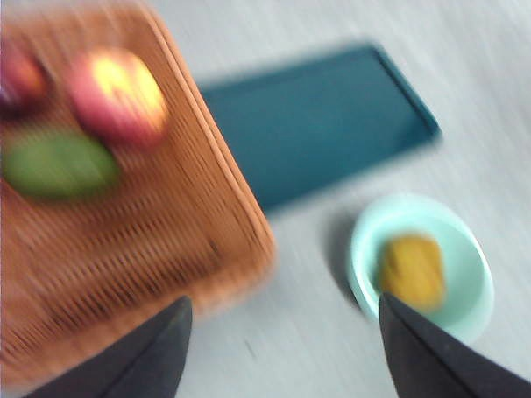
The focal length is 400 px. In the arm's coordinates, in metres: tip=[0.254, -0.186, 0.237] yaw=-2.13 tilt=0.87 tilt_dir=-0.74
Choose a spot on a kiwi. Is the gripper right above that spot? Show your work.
Kiwi: pixel (412, 272)
Where the gripper would land: (232, 377)
Error right in the image ≈ 0.141 m
Error up in the image ≈ 0.080 m
Image right, in the arm's axes = (cos(yaw), sin(yaw)) = (cos(-2.13), sin(-2.13)) = (-0.531, -0.848)
Image up, in the arm's axes = (-sin(yaw), cos(yaw)) = (0.848, -0.531)
Move = error right * image right + error up * image up = 0.141 * (-0.531, -0.848) + 0.080 * (0.848, -0.531) = (-0.007, -0.162) m
Target = tip + move = (0.254, -0.186) + (-0.007, -0.162) = (0.247, -0.348) m
Length of the move = sqrt((-0.007)^2 + (-0.162)^2) = 0.162 m
Lined up (within 0.02 m)? 0.162 >= 0.02, so no
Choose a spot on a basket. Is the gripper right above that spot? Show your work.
Basket: pixel (123, 219)
Where the gripper would land: (232, 377)
Error right in the image ≈ -0.097 m
Error up in the image ≈ 0.117 m
Image right, in the arm's axes = (cos(yaw), sin(yaw)) = (cos(-2.13), sin(-2.13)) = (-0.531, -0.848)
Image up, in the arm's axes = (-sin(yaw), cos(yaw)) = (0.848, -0.531)
Move = error right * image right + error up * image up = -0.097 * (-0.531, -0.848) + 0.117 * (0.848, -0.531) = (0.151, 0.020) m
Target = tip + move = (0.254, -0.186) + (0.151, 0.020) = (0.405, -0.166) m
Length of the move = sqrt(0.151^2 + 0.020^2) = 0.152 m
Lined up (within 0.02 m)? 0.152 >= 0.02, so no
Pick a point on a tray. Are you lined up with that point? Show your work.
Tray: pixel (315, 122)
Where the gripper would land: (232, 377)
Error right in the image ≈ 0.072 m
Error up in the image ≈ 0.252 m
Image right, in the arm's axes = (cos(yaw), sin(yaw)) = (cos(-2.13), sin(-2.13)) = (-0.531, -0.848)
Image up, in the arm's axes = (-sin(yaw), cos(yaw)) = (0.848, -0.531)
Move = error right * image right + error up * image up = 0.072 * (-0.531, -0.848) + 0.252 * (0.848, -0.531) = (0.175, -0.195) m
Target = tip + move = (0.254, -0.186) + (0.175, -0.195) = (0.429, -0.381) m
Length of the move = sqrt(0.175^2 + (-0.195)^2) = 0.262 m
Lined up (within 0.02 m)? 0.262 >= 0.02, so no
